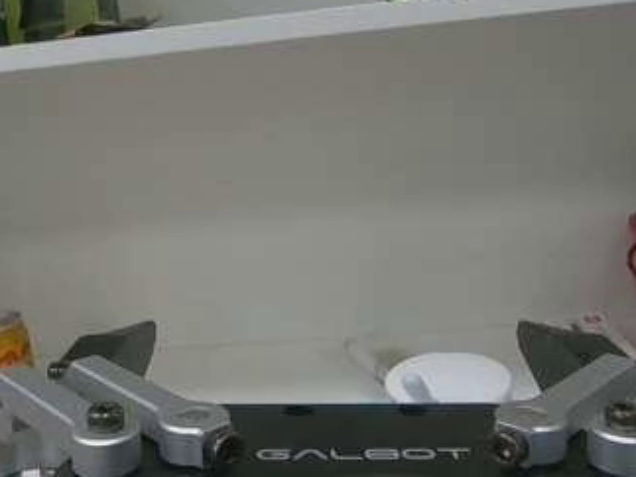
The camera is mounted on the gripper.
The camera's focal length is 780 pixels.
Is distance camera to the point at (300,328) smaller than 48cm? No.
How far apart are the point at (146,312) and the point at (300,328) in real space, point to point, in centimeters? 17.0
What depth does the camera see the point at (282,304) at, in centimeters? 84.8
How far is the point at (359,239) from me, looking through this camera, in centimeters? 82.2
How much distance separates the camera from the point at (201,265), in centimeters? 84.2
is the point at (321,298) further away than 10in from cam Yes.
